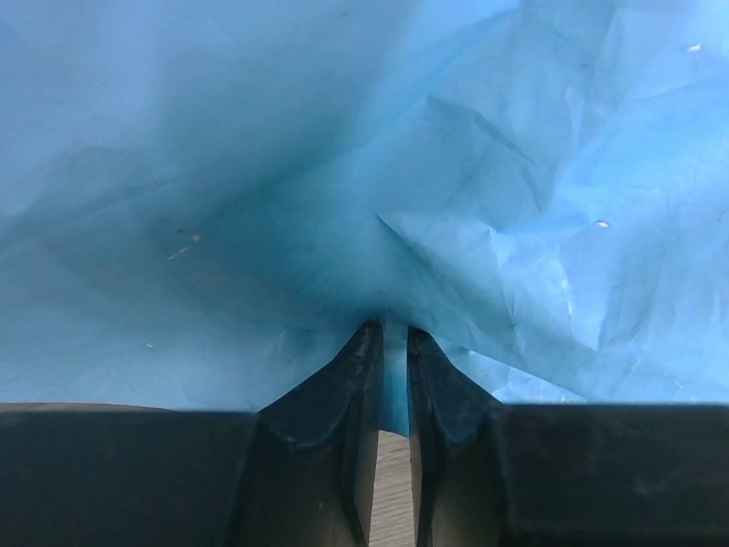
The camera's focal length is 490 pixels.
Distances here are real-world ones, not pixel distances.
Input: distance from point (99, 128) to point (694, 97)?
Output: 18.5 cm.
Input: What is the depth value of point (531, 266)?
Output: 15.9 cm.
Input: Length of the straight line joining point (332, 209) and point (187, 143)?
Output: 4.0 cm.
